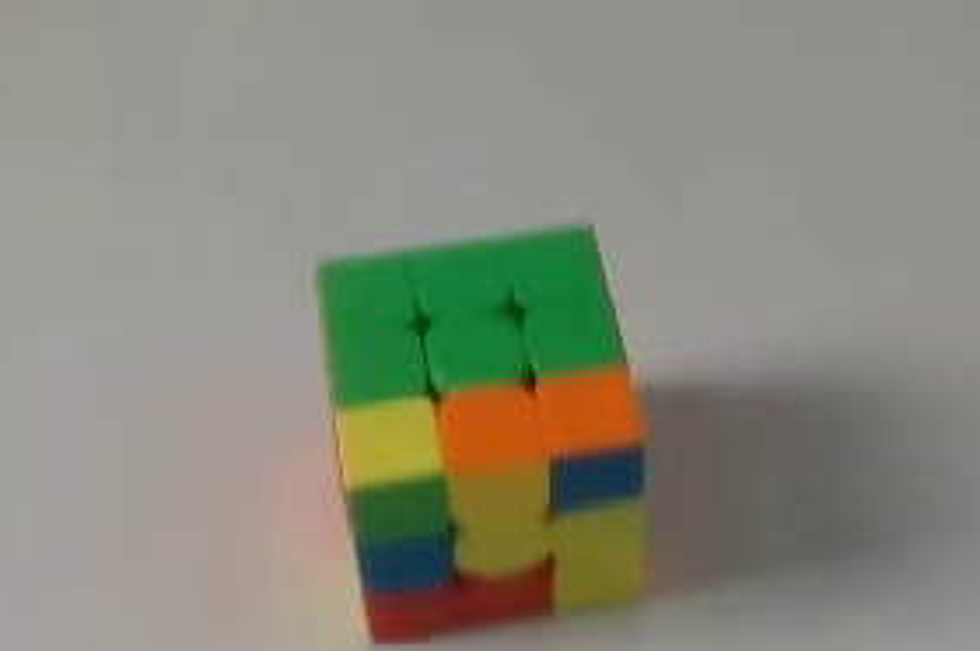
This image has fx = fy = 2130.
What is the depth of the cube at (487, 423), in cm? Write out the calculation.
Actual size ≈ 7.5 cm
Edges: (462, 241), (515, 619)
Size in pixels = √((515 − 462)² + (619 − 241)²) = 382 px
Depth = focal length × actual size / size in pixels = 2130 × 7.5 / 382 = 41.8 cm
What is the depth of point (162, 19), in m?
0.532
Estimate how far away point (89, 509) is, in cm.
43.5
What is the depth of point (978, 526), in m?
0.448
